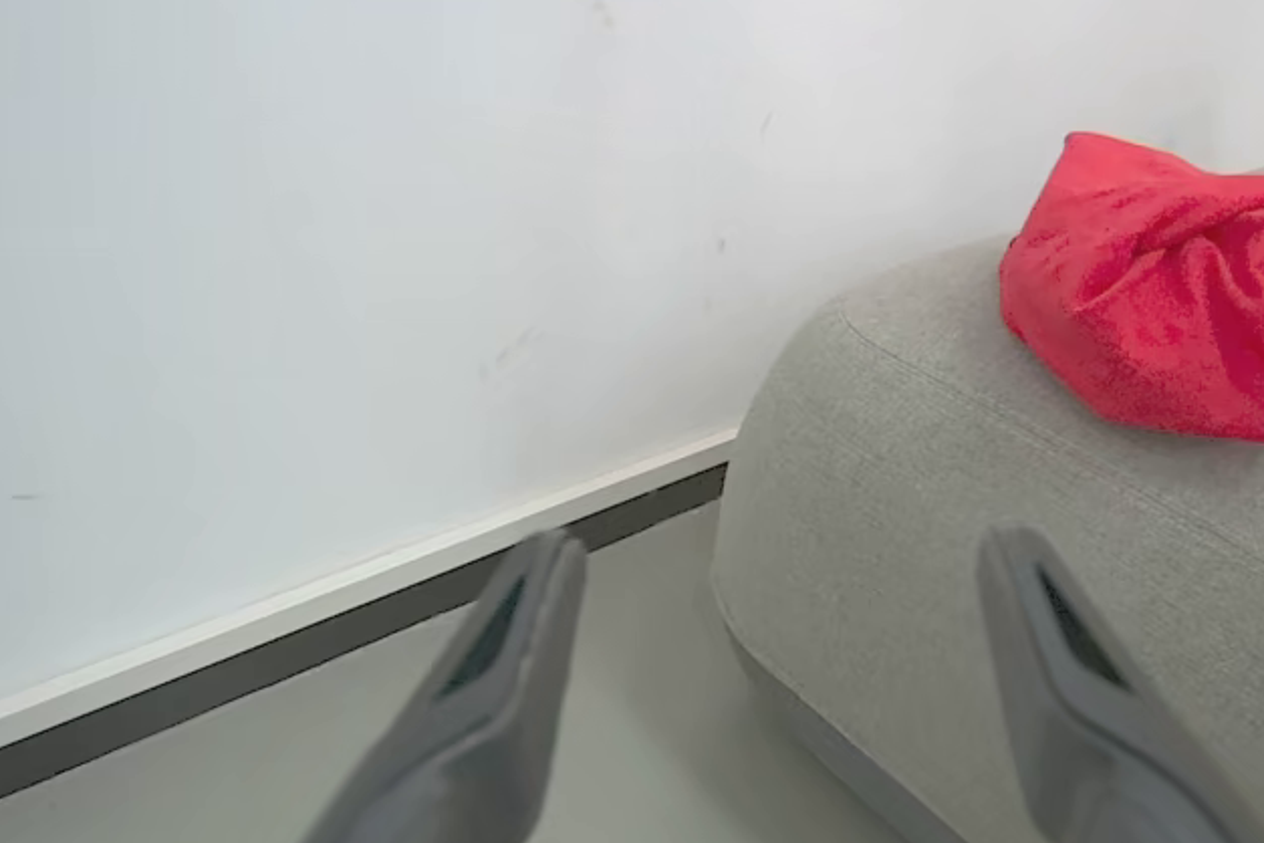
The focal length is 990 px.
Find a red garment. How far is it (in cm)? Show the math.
Position in the image: (1170, 269)
Opposite edges: (1203, 431), (1251, 174)
Size in the image = sqrt((1251 - 1203)^2 + (431 - 174)^2) = 261 px
True size ≈ 11.4 cm
Depth = focal length * true size / size in the image = 990 * 11.4 / 261 = 43.2 cm
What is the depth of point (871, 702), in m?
0.558
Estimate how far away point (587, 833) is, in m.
0.631
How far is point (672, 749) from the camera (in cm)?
69.9
